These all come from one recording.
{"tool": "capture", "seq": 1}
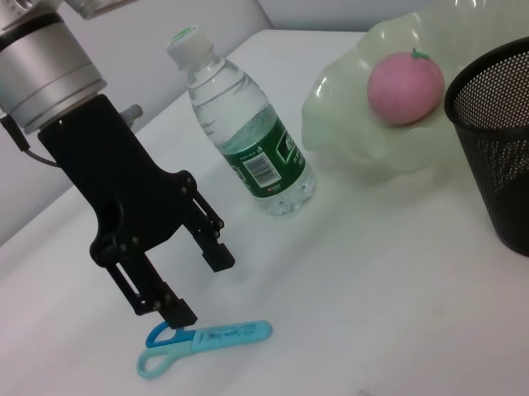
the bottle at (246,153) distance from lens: 426 millimeters
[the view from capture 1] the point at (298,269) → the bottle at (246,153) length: 104 millimeters
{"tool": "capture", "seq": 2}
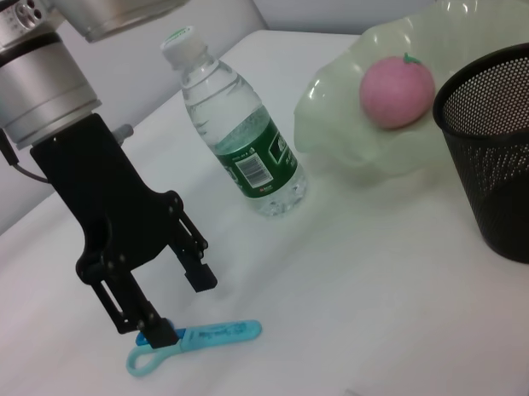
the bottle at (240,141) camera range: 425 millimeters
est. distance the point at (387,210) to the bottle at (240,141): 131 millimeters
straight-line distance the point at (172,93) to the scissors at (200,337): 567 millimeters
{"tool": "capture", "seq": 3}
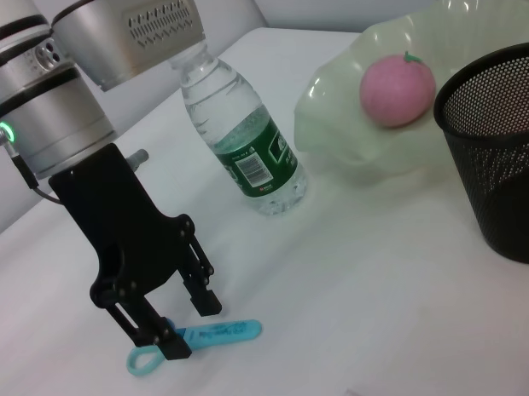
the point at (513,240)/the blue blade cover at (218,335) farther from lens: the blue blade cover at (218,335)
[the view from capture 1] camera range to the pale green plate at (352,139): 474 millimeters
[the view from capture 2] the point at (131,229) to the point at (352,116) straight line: 268 millimeters
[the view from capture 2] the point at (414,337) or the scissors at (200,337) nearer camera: the point at (414,337)
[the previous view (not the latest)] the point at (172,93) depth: 877 millimeters
